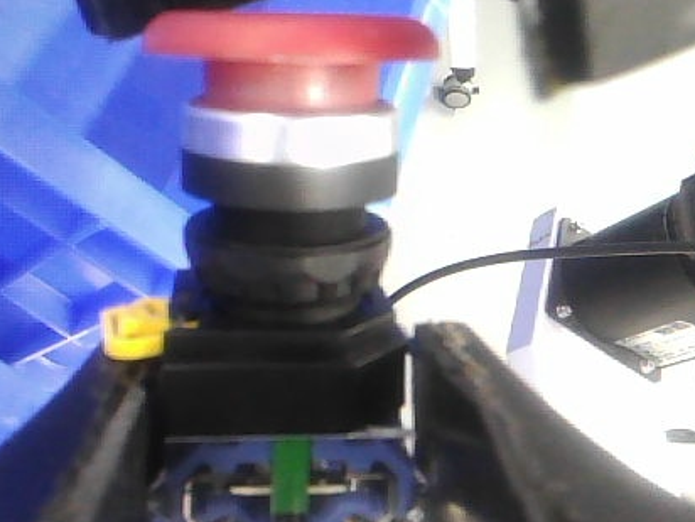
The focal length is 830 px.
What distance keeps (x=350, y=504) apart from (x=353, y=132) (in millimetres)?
49

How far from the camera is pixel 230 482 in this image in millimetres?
110

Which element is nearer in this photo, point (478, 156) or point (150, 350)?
point (150, 350)

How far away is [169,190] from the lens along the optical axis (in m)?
0.390

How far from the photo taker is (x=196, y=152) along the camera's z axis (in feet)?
0.329

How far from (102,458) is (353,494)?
1.59 inches

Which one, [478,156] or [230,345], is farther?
[478,156]

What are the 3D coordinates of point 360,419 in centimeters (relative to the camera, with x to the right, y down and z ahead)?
(0.2, 2.0, 10.9)

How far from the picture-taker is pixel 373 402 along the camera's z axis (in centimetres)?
10.9

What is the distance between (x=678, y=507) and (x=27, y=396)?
0.411ft

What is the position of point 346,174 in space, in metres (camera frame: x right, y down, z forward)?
(0.000, -0.011, 0.102)

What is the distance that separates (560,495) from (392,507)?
0.137 ft

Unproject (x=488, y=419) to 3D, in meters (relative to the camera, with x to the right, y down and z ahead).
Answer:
(0.015, 0.016, 0.090)

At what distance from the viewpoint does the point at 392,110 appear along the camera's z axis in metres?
0.106

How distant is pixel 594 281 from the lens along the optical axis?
52.8 cm

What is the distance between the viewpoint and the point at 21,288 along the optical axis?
24.3cm

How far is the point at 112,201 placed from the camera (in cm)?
18.4

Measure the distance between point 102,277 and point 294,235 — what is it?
0.449ft

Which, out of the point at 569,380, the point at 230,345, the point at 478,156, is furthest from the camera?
the point at 478,156

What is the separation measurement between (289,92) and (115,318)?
3.8 centimetres

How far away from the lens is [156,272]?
0.205m

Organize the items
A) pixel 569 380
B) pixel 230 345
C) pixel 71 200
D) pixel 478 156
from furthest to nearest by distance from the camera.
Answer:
pixel 478 156 > pixel 569 380 > pixel 71 200 > pixel 230 345
